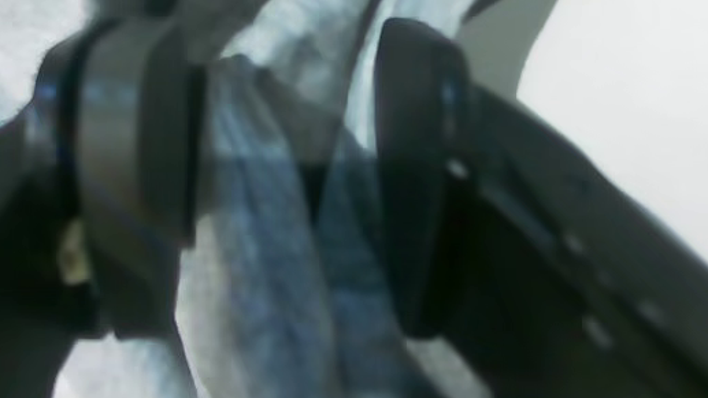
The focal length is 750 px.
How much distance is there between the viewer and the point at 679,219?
13.2 cm

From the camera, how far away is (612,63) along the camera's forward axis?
0.443 feet

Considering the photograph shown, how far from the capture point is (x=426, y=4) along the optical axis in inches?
5.03

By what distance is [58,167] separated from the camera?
0.272 feet

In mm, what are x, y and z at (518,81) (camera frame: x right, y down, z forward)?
(30, -22, 139)

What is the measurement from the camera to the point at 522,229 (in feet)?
0.247

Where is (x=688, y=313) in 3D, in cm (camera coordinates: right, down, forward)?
(2.7, 0.9, 6.4)

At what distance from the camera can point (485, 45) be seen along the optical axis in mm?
137

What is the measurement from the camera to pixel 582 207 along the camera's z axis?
0.077m

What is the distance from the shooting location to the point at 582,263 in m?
0.069

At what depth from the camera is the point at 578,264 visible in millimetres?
69
